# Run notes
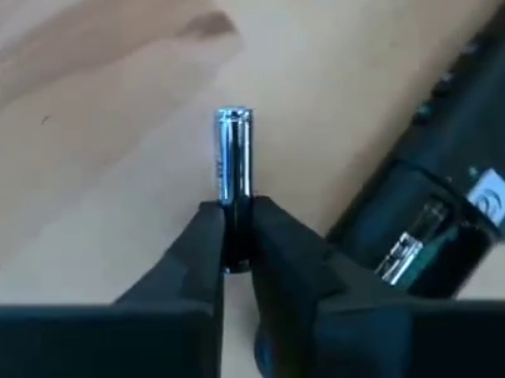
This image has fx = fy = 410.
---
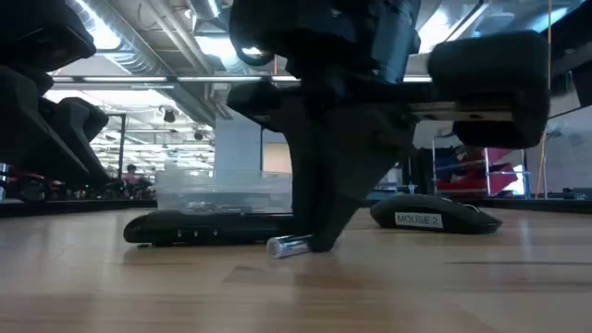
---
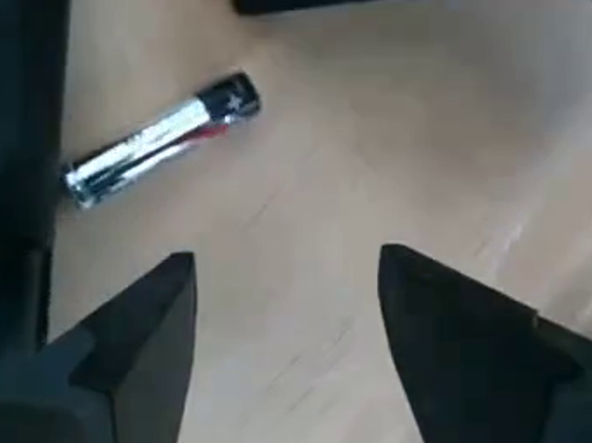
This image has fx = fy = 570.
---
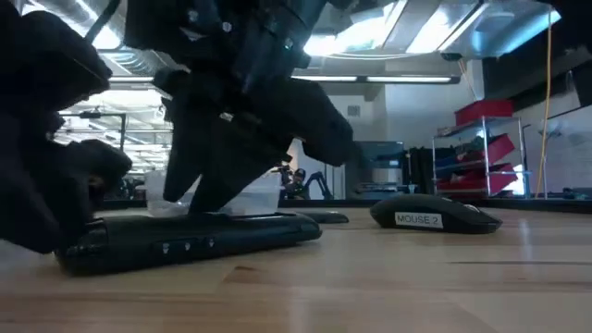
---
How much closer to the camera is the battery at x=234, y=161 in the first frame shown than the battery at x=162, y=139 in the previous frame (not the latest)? 2.2 centimeters
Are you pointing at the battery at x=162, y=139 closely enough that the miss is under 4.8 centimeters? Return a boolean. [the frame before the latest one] true
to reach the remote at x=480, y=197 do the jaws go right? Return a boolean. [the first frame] true
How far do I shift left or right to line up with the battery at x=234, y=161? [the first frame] left by 0.2 centimeters
